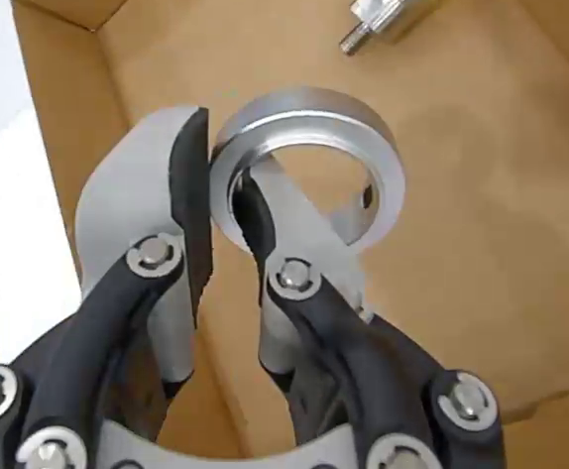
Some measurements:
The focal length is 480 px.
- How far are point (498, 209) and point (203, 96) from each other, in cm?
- Estimated: 15.3 cm.
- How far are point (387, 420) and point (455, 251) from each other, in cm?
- Estimated: 14.0 cm.
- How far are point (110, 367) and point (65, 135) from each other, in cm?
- Estimated: 19.6 cm.
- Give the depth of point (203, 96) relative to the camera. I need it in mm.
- Its depth is about 252 mm.
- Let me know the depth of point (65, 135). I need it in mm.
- 234 mm.
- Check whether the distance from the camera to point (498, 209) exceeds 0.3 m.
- No
